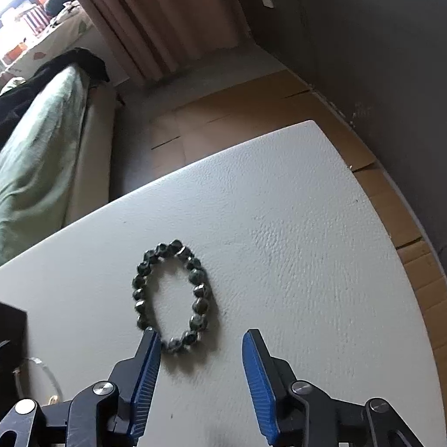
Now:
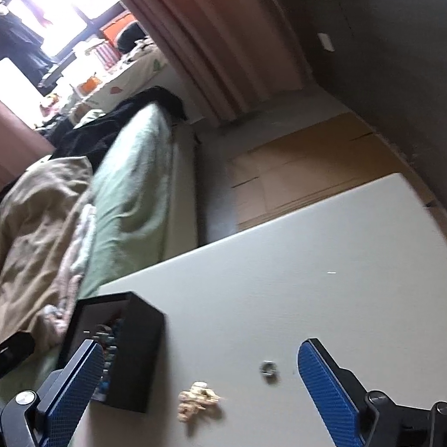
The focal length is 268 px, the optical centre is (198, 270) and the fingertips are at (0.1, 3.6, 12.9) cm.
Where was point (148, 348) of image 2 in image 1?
[8, 353]
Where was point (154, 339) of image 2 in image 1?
[17, 342]
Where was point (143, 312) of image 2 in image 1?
out of view
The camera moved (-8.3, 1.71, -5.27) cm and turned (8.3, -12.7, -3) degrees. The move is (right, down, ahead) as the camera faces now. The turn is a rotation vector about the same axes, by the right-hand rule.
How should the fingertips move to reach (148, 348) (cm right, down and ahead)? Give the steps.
In image 1: (8, 353)
Lens distortion: too large to triangulate
Estimated depth ≈ 26.7 cm
Right of the camera ≈ -5.2 cm
Down from the camera ≈ 8.1 cm
Offset = (right, down, depth) − fingertips = (-5.2, 8.1, 26.7) − (0.1, 3.6, 12.9) = (-5.3, 4.5, 13.8) cm
Between the fingers? no
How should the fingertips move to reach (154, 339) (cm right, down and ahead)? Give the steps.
In image 1: (17, 342)
Lens distortion: too large to triangulate
Estimated depth ≈ 27.8 cm
Right of the camera ≈ -4.7 cm
Down from the camera ≈ 7.3 cm
Offset = (right, down, depth) − fingertips = (-4.7, 7.3, 27.8) − (0.1, 3.6, 12.9) = (-4.8, 3.7, 14.9) cm
Between the fingers? no
